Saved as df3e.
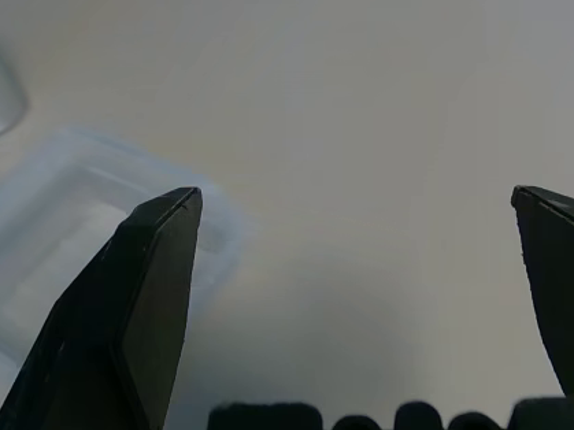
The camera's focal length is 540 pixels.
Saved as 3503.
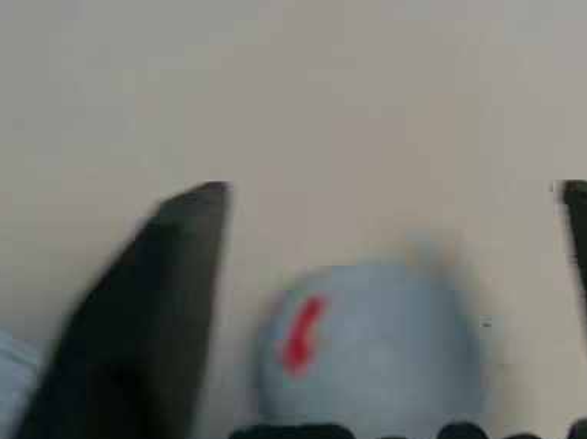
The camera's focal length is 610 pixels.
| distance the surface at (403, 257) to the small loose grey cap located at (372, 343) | 2.9cm |
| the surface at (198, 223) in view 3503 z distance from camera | 11.5cm |
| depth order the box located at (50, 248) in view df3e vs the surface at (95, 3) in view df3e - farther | the surface at (95, 3) in view df3e |
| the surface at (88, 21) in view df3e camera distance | 43.1cm |
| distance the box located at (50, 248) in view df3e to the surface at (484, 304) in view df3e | 21.2cm |
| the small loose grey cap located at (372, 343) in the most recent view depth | 15.3cm |
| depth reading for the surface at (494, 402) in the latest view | 14.5cm |
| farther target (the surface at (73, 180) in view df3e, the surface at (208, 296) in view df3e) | the surface at (73, 180) in view df3e |
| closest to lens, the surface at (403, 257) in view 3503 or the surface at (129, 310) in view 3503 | the surface at (129, 310) in view 3503 |
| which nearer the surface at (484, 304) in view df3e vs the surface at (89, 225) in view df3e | the surface at (484, 304) in view df3e |
